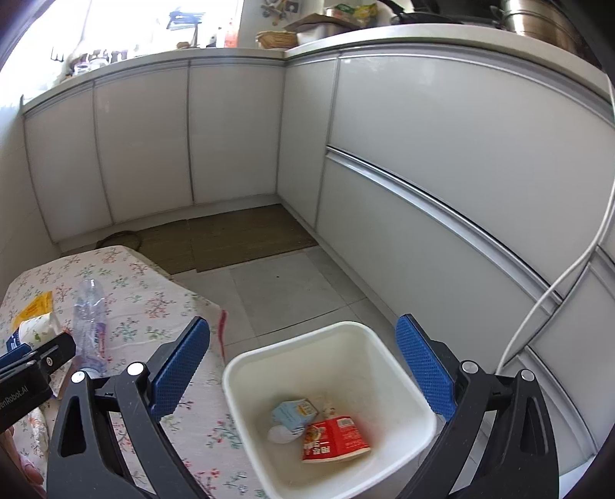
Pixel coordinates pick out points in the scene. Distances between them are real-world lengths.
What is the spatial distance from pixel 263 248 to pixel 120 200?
669 millimetres

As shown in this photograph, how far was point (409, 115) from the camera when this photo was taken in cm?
39.5

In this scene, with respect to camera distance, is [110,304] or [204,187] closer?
[110,304]

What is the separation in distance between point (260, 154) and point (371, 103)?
62.0cm

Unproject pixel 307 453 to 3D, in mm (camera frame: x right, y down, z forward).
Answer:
(8, 375, 328)

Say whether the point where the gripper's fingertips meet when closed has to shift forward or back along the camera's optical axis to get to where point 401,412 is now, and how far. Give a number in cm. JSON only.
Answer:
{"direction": "forward", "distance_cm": 13.7}

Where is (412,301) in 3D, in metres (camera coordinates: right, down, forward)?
(0.260, 0.114, 0.515)

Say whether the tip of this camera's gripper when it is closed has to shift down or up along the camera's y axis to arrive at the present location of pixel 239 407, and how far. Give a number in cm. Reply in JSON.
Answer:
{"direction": "down", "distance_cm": 14.0}

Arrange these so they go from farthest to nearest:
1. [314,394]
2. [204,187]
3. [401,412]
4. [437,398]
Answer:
[204,187] > [314,394] > [401,412] > [437,398]

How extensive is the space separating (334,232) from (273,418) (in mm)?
568

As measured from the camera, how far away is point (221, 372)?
28.1cm

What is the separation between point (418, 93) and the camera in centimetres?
35.5

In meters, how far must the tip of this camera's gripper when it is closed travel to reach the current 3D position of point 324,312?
0.576

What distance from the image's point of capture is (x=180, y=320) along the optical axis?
1.021 feet

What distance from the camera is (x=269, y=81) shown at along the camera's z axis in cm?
78.4

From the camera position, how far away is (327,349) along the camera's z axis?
34.0 centimetres

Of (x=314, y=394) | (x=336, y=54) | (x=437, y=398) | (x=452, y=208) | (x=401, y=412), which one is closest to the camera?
(x=437, y=398)

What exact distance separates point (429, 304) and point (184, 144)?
0.991m

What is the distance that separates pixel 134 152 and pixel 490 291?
1162 millimetres

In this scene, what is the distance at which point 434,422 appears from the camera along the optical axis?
206mm

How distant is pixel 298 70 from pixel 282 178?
496 mm

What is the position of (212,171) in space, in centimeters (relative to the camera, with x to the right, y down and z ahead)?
(-38.7, -35.3, 92.0)

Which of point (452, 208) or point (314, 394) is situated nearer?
point (452, 208)

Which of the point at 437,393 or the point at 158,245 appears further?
the point at 158,245

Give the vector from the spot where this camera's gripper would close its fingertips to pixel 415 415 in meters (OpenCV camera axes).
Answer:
(0.151, 0.184, 0.111)

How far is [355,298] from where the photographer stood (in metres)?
0.745

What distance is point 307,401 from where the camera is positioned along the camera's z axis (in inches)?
16.74
